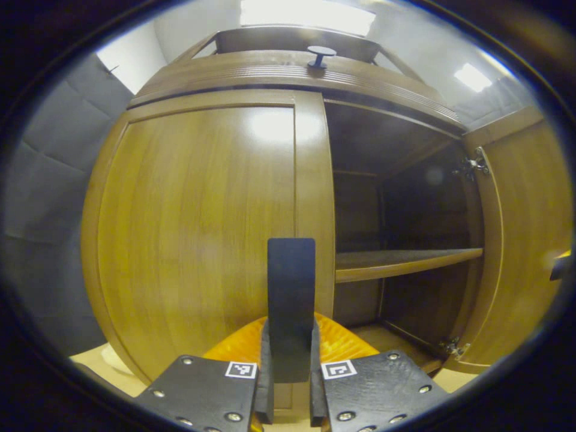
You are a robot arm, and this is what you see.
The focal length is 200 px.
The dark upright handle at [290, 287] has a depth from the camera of ten centimetres.
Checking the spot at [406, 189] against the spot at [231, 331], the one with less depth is the spot at [231, 331].
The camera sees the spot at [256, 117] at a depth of seventeen centimetres.
